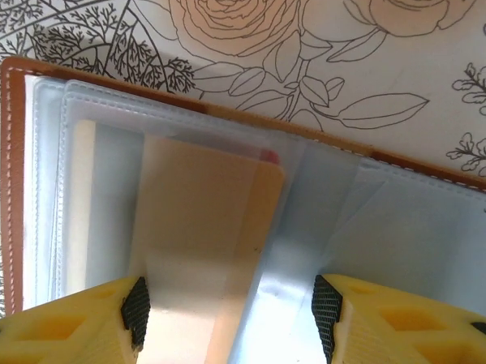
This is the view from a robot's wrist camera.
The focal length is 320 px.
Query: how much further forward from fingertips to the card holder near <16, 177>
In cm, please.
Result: 1.7
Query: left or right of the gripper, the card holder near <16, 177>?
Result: left
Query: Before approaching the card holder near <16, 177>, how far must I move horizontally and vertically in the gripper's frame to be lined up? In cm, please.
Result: left by 6.6 and up by 2.8
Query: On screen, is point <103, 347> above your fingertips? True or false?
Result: false
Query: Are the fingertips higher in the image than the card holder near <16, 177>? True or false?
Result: false
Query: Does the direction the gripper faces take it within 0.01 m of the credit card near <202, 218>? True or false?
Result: false
